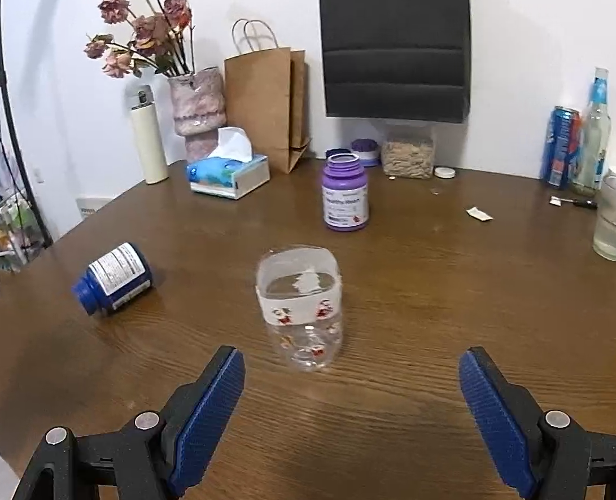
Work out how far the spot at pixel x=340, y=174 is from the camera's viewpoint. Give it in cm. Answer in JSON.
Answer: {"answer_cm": 44.6}
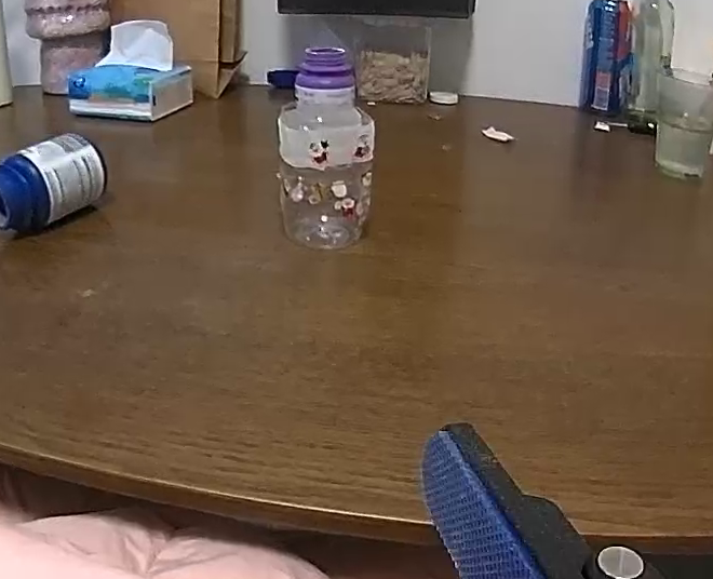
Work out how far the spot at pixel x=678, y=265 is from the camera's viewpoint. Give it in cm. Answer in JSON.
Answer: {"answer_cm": 48.0}
